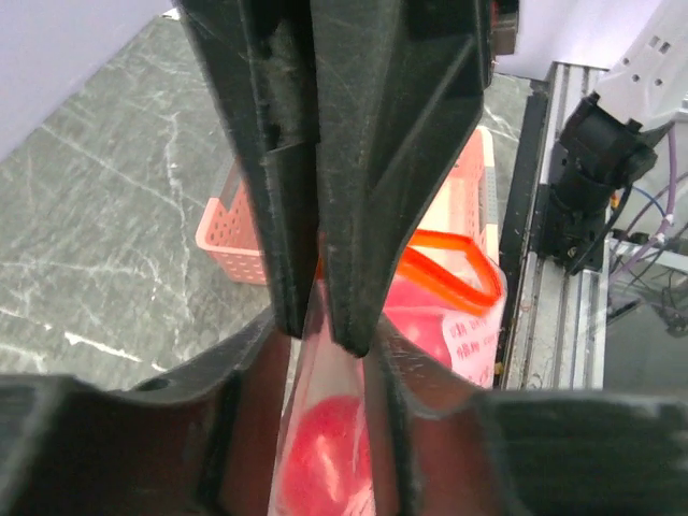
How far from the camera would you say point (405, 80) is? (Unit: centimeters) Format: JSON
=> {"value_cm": 9.4}
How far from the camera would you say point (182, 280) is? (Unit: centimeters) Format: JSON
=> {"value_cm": 49.1}
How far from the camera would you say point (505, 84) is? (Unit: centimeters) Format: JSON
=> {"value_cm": 66.6}
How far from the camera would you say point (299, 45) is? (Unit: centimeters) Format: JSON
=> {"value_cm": 8.9}
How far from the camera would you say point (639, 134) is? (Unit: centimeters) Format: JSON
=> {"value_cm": 38.7}
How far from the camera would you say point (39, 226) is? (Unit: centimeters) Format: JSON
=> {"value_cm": 54.2}
